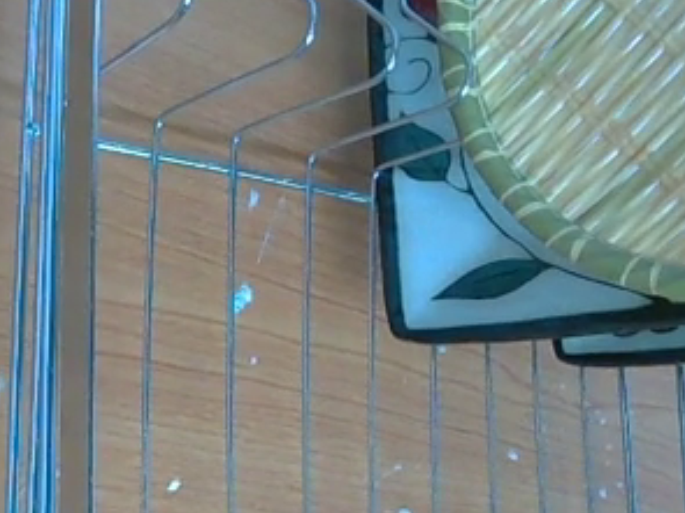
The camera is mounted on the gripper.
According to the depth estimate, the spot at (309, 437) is 33.4 centimeters from the camera.
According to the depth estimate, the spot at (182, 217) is 31.7 centimeters from the camera.
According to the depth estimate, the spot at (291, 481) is 32.5 centimeters from the camera.
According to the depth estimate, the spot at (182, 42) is 33.1 centimeters from the camera.
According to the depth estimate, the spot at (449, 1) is 30.1 centimeters from the camera.
